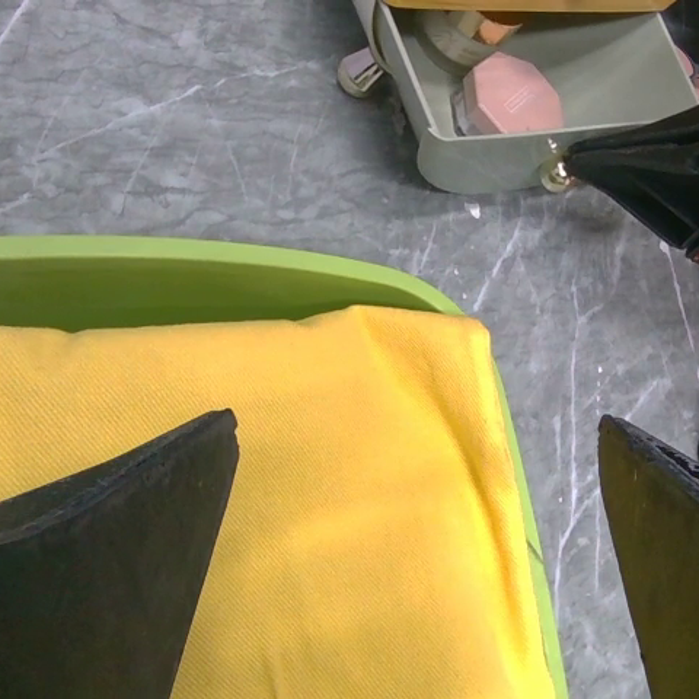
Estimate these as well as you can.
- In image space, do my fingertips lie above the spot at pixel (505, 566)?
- yes
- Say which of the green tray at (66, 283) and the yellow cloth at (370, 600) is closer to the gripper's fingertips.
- the yellow cloth
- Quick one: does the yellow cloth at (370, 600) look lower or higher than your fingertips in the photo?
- lower
